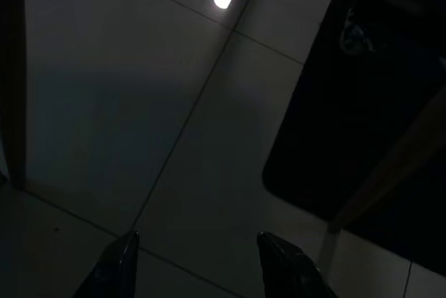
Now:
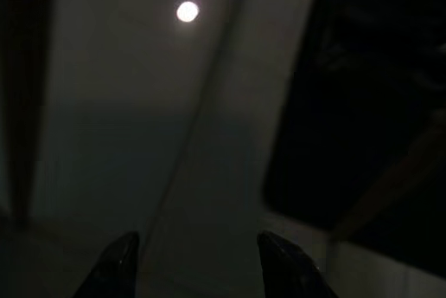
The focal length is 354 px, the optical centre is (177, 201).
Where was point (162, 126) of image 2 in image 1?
[167, 100]
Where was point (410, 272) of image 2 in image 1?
[412, 269]
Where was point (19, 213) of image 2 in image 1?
[15, 171]
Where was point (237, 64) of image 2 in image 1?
[251, 42]
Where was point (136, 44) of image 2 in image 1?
[149, 16]
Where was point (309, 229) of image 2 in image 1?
[308, 215]
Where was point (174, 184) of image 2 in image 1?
[174, 158]
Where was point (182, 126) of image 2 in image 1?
[188, 101]
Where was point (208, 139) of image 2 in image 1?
[214, 116]
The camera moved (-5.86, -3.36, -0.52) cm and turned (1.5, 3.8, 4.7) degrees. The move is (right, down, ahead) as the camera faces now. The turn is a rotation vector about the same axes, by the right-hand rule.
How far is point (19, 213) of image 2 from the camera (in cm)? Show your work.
Same point in image 1: (15, 171)
Lens distortion: small
Without the rotation = (15, 171) rotated by (-1.5, -3.8, -4.7) degrees = (-16, 194)
Disparity in x = -16 - 19 = -35 px
Pixels from centre = -16 - 177 = -193 px
Depth = (focal length · move right - pixels from centre · move ahead) / disparity = (354 · (-5.86) - (-193) · (-0.52)) / (-35) = (-2074.44 - 100.36) / (-35) = -2174.8 / (-35) = 62.1 cm
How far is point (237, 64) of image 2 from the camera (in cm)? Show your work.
Same point in image 1: (251, 42)
Lens distortion: small
Without the rotation = (251, 42) rotated by (-1.5, -3.8, -4.7) degrees = (214, 50)
Disparity in x = 214 - 237 = -23 px
Pixels from centre = 214 - 177 = 37 px
Depth = (focal length · move right - pixels from centre · move ahead) / disparity = (354 · (-5.86) - 37 · (-0.52)) / (-23) = (-2074.44 - (-19.24)) / (-23) = -2055.2 / (-23) = 89.4 cm
